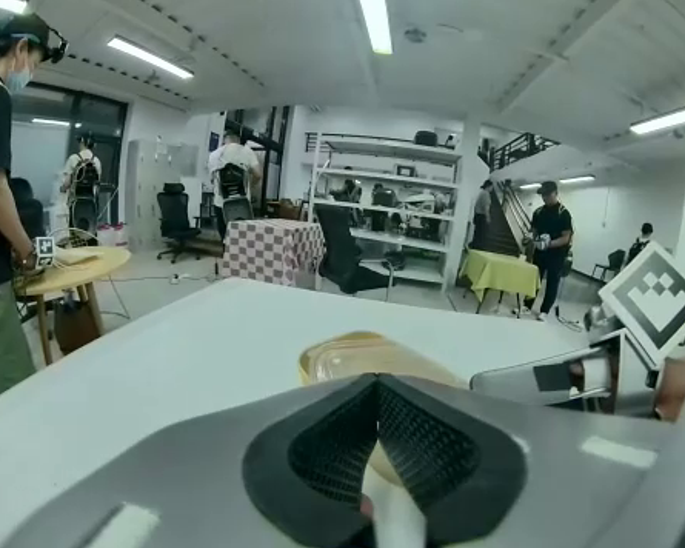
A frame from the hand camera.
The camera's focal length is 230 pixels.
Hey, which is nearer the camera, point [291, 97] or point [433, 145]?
point [433, 145]
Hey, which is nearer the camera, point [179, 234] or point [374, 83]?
point [374, 83]
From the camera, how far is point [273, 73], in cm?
~286 cm
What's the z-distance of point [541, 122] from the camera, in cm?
~242 cm
